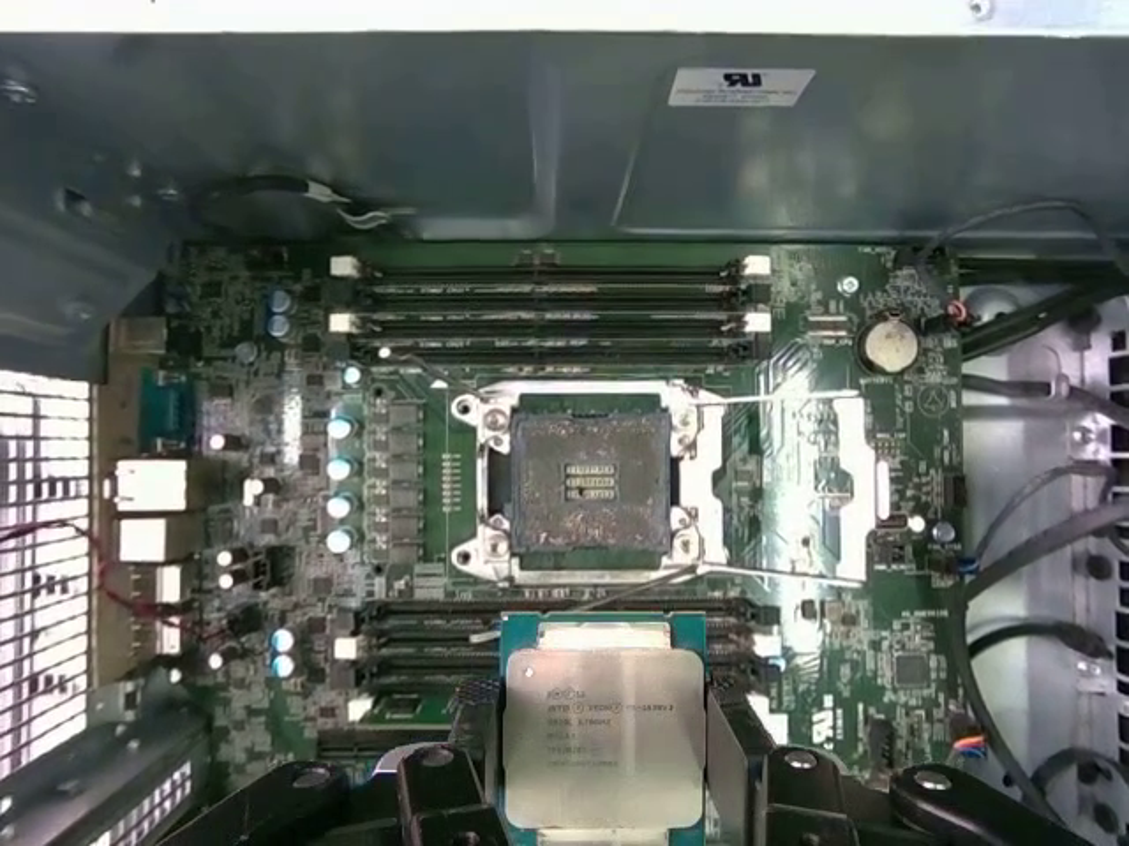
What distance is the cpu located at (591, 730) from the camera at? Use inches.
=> around 5.9 inches
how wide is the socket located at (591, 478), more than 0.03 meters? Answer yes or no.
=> yes
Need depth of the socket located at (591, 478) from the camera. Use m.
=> around 0.260 meters
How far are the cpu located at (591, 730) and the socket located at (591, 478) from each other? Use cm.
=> around 12.0 centimeters
